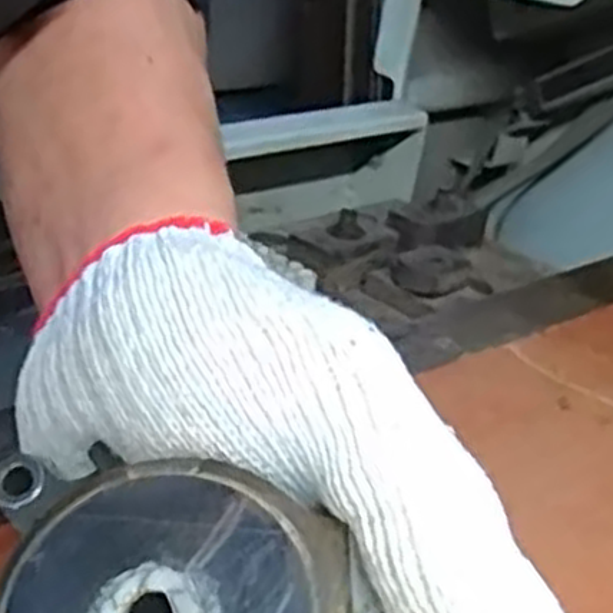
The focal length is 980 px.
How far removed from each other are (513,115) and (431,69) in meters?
0.072

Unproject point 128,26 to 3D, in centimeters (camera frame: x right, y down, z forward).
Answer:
(-4.9, -7.4, 27.4)

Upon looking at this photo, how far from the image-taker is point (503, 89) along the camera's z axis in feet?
2.629

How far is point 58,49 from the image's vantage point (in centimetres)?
27.4

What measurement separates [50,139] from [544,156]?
0.631 metres

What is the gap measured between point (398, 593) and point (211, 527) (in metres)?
0.037

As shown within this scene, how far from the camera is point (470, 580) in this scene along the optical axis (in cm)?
15.8

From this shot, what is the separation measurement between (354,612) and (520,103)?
0.680 meters

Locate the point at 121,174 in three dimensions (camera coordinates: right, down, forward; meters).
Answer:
(-0.046, -0.032, 0.244)

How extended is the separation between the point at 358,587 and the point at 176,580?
0.032m

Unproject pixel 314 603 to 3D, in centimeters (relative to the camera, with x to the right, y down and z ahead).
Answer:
(0.2, 5.1, 16.5)

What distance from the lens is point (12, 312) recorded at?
0.462 meters

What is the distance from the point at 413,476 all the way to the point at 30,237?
138mm

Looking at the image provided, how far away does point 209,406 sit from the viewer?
185 mm

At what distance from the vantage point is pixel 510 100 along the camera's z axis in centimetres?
80.5

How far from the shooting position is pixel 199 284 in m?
0.198

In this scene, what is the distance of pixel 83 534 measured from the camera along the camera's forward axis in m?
0.178

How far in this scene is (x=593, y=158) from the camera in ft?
2.671
